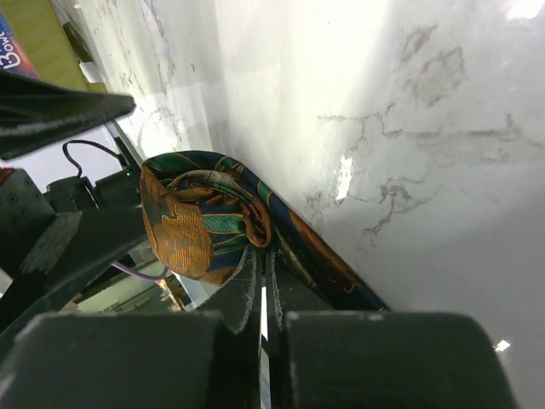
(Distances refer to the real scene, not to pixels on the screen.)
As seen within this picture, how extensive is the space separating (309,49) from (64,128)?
11.5 centimetres

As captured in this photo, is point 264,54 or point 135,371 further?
point 264,54

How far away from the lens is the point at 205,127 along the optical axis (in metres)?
0.174

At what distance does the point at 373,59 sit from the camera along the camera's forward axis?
0.220 feet

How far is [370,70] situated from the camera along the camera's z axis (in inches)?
2.71

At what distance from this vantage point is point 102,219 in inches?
8.01

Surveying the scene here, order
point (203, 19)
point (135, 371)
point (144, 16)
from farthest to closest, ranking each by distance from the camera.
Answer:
1. point (144, 16)
2. point (203, 19)
3. point (135, 371)

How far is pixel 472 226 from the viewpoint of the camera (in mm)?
65

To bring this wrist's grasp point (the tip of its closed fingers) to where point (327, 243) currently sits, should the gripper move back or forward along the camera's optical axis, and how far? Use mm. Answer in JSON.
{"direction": "back", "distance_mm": 29}

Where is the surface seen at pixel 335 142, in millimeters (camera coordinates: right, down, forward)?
(17, -17, 90)

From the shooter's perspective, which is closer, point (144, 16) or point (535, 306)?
point (535, 306)

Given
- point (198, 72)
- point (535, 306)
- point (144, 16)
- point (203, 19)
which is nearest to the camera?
point (535, 306)

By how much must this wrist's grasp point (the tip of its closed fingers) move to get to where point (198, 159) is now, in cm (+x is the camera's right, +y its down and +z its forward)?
(-3.2, -4.2, 0.5)

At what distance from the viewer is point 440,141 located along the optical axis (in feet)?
0.206

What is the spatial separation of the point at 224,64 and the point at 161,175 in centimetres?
5.7

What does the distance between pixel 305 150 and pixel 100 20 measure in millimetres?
260

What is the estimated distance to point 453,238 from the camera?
0.071 metres

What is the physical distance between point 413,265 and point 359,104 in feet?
0.142

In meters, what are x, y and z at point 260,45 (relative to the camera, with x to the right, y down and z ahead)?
(-0.003, -0.047, 0.098)

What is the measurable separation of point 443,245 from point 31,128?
0.154m

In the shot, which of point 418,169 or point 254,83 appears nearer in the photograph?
point 418,169

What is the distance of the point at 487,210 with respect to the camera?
0.200 ft

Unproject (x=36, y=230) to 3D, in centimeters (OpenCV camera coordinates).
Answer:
(-14.0, 1.5, 19.6)

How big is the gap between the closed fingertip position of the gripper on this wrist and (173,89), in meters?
0.110

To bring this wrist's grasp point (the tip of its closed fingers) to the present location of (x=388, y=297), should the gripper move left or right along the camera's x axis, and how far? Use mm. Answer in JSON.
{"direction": "right", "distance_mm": 38}

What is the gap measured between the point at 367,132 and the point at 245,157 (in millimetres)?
76

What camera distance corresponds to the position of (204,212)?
13.8 cm
